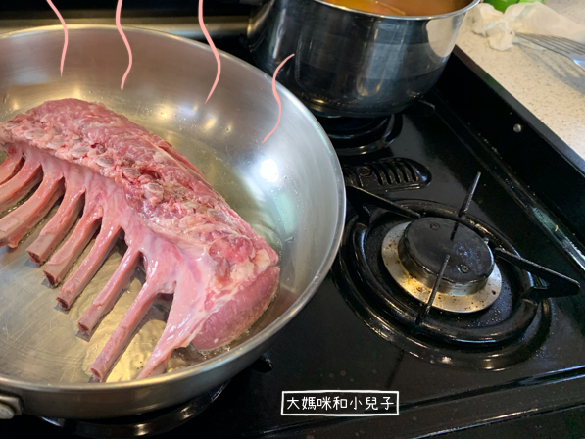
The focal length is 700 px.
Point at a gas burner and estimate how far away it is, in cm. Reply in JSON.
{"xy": [444, 282], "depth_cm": 44.3}
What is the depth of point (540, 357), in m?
0.434
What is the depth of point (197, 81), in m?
0.562
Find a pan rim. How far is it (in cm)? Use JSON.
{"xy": [78, 388], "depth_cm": 32.7}
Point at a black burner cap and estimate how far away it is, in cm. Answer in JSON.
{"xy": [435, 249], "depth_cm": 45.4}
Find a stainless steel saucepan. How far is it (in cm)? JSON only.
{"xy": [320, 13], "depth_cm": 48.9}
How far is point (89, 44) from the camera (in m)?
0.560
